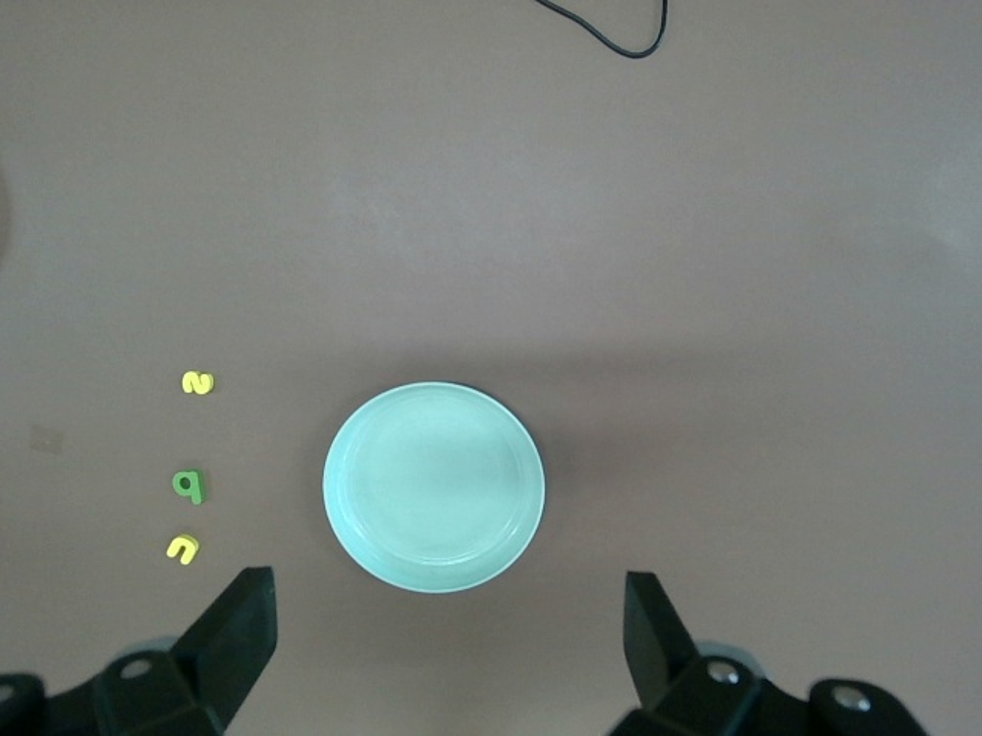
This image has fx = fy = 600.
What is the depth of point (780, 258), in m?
0.53
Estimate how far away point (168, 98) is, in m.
0.50
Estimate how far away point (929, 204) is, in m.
0.52
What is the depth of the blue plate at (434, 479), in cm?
53.7
